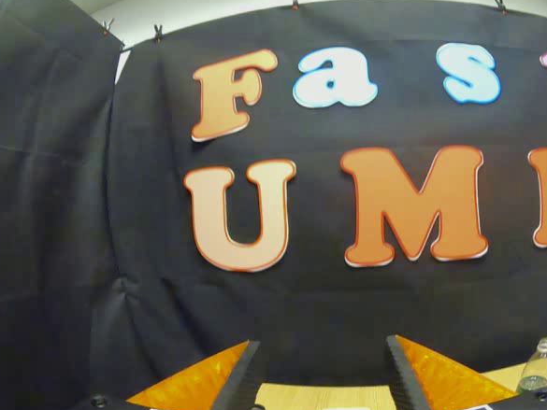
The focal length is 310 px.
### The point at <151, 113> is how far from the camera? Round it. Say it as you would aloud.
Thirty-five inches

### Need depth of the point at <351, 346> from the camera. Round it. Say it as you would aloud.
Twenty-eight inches

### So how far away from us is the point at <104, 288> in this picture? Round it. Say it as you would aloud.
Twenty-eight inches

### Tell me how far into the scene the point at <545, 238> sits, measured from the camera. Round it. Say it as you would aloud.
Twenty-one inches

